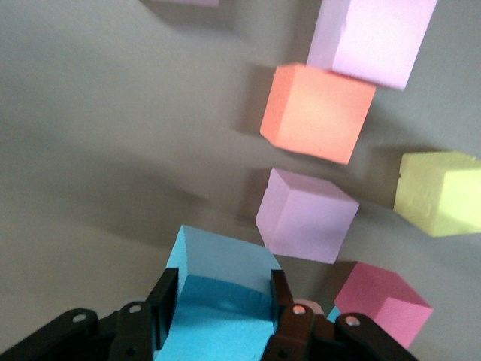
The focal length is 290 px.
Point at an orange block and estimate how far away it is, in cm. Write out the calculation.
Position in the image: (316, 109)
Opposite edges: (305, 153), (327, 72)
Size in pixels = √((327 - 305)² + (153 - 72)²) = 84 px
Actual size ≈ 5.9 cm
Depth = focal length · actual size / size in pixels = 290 · 5.9 / 84 = 20.4 cm
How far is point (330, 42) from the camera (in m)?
0.212
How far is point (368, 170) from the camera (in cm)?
29.8
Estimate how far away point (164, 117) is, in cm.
25.6
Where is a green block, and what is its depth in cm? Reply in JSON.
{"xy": [438, 193], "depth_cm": 25.2}
